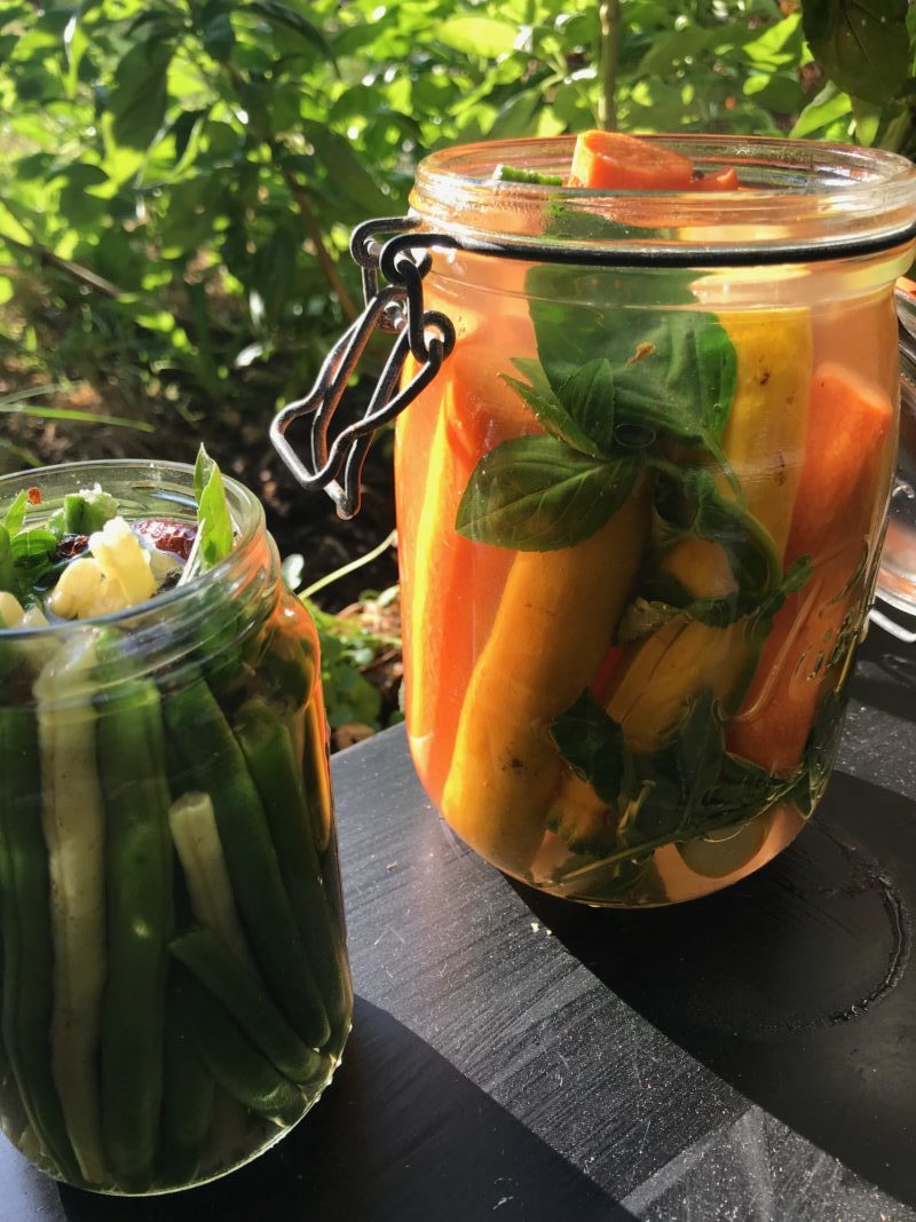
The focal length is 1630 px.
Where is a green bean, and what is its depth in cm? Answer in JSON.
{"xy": [73, 888], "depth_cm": 29.1}
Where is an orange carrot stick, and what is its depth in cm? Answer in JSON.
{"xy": [835, 559], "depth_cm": 34.5}
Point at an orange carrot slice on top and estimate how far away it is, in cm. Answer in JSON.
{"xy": [626, 164], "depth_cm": 35.1}
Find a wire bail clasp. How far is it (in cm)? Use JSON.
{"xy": [348, 351], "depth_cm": 34.3}
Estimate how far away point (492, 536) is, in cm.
33.7
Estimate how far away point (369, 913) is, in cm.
39.7
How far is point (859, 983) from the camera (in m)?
0.375
